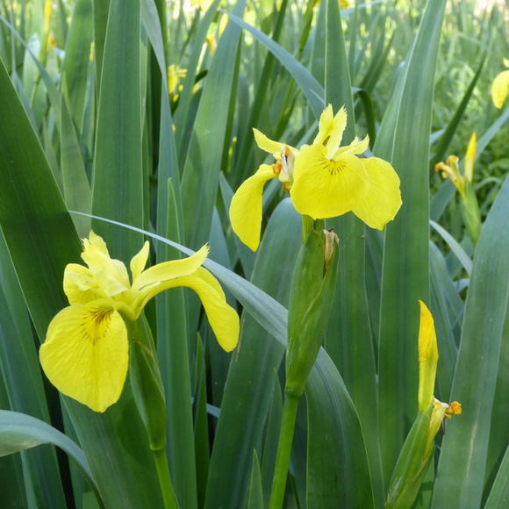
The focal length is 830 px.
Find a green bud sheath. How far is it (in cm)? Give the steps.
Position in the image: (308, 310)
Edge pixels: (296, 396), (320, 234)
Size in pixels = √((320 − 296)² + (396 − 234)²) = 164 px
True size ≈ 8.0 cm
Distance from the camera = focal length × true size ÷ size in pixels = 830 × 8.0 ÷ 164 = 40.5 cm
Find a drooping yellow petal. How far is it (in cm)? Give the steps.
Position in the image: (87, 354)
Edge pixels: (82, 304), (93, 410)
Size in pixels = √((93 − 82)² + (410 − 304)²) = 107 px
True size ≈ 4.7 cm
Distance from the camera = focal length × true size ÷ size in pixels = 830 × 4.7 ÷ 107 = 36.5 cm
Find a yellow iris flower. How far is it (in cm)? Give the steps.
Position in the image: (108, 314)
Edge pixels: (43, 367), (206, 256)
Size in pixels = √((206 − 43)² + (367 − 256)²) = 197 px
True size ≈ 8.9 cm
Distance from the camera = focal length × true size ÷ size in pixels = 830 × 8.9 ÷ 197 = 37.5 cm
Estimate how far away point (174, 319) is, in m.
0.521
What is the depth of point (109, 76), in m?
0.515
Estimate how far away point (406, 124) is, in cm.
58.5
